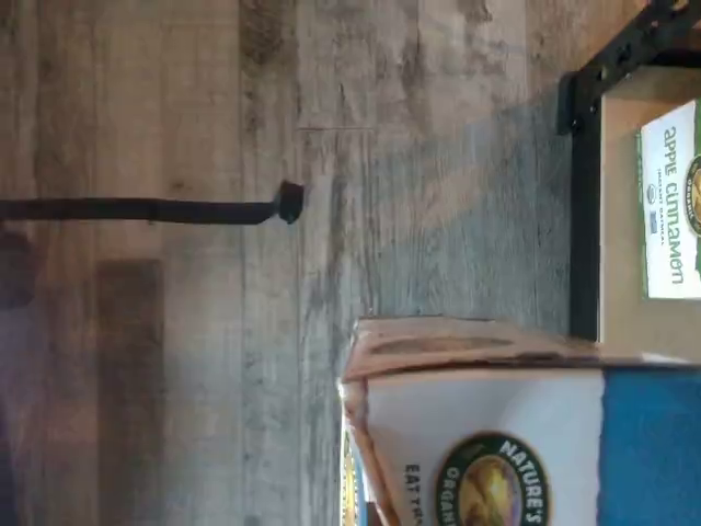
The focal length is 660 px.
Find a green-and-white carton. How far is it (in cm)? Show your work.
Location: (670, 139)
Opposite edges: (669, 113), (669, 297)
Apparent size = 297 − 113 = 184 px
True size ≈ 12.1 cm
Distance from the camera = focal length × true size ÷ apparent size = 660 × 12.1 ÷ 184 = 43.4 cm
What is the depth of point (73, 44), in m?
0.569
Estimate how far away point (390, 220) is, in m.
0.563
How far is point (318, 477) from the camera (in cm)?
55.3
